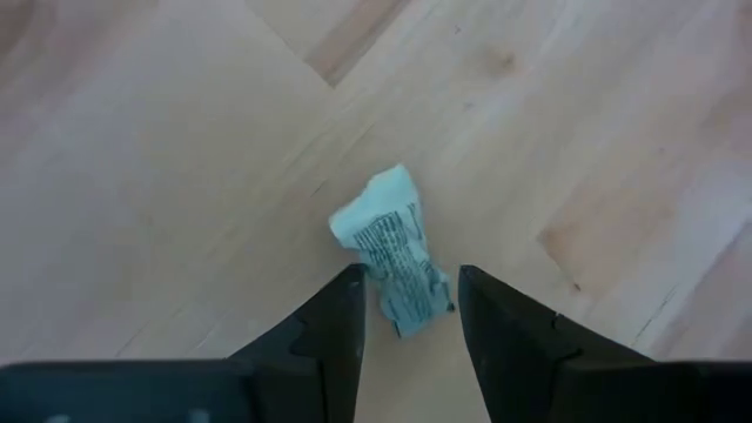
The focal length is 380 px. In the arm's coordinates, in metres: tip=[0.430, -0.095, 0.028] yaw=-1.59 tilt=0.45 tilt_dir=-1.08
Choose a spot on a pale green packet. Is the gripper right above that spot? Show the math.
Pale green packet: at (377, 223)
Where the gripper would land: (411, 279)
Offset right in the image ~ -0.010 m
Offset up in the image ~ 0.017 m
Image right, in the arm's axes = (cos(yaw), sin(yaw)) = (cos(-1.59), sin(-1.59)) = (-0.019, -1.000)
Image up, in the arm's axes = (-sin(yaw), cos(yaw)) = (1.000, -0.019)
Move = offset right * image right + offset up * image up = -0.010 * (-0.019, -1.000) + 0.017 * (1.000, -0.019) = (0.017, 0.010) m
New position = tip + move = (0.430, -0.095) + (0.017, 0.010) = (0.447, -0.085) m
Length of the move = sqrt(0.017**2 + 0.010**2) = 0.01972 m
Lined up (within 0.02 m)? 0.01972 < 0.02, so yes
